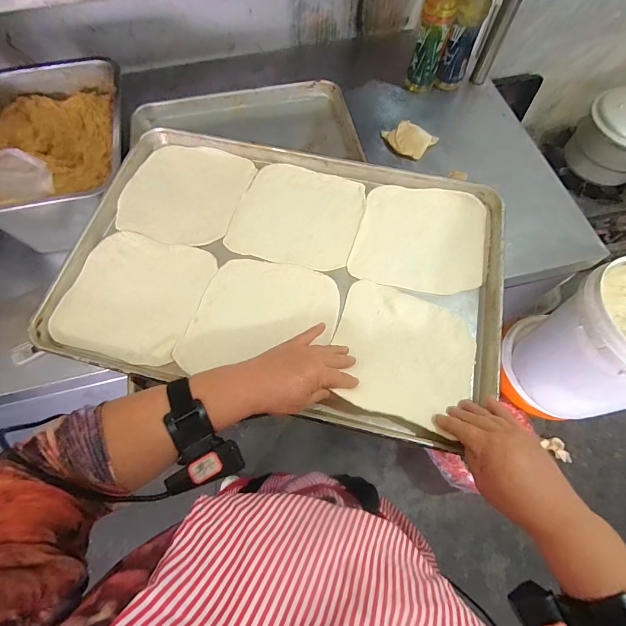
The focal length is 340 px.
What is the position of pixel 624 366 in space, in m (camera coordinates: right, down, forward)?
(0.619, 0.105, 0.676)

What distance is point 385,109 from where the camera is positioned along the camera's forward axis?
0.818m

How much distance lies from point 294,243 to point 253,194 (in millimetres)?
111

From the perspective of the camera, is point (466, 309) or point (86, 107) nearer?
point (466, 309)

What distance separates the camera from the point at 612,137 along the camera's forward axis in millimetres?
1106

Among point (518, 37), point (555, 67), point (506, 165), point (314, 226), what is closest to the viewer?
point (314, 226)

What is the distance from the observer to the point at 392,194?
55.1cm

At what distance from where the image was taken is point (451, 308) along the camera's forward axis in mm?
475

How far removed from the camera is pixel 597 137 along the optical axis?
116.6 cm

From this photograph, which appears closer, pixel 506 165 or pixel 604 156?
pixel 506 165

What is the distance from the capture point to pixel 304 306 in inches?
18.83

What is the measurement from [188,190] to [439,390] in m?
0.493

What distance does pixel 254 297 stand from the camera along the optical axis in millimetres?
483

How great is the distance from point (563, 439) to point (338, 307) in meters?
1.298

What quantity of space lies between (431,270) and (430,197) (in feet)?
0.434

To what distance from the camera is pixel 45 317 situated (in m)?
0.462

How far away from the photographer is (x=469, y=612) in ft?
0.863

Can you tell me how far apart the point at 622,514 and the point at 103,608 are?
1658mm

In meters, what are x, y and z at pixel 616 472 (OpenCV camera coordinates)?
(1.088, 0.570, 1.219)

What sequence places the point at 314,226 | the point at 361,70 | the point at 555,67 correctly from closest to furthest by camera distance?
the point at 314,226 < the point at 361,70 < the point at 555,67

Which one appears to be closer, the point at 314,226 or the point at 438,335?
the point at 438,335

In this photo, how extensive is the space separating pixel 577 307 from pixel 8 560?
953mm

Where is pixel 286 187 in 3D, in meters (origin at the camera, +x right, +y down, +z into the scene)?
(-0.045, -0.208, 0.564)
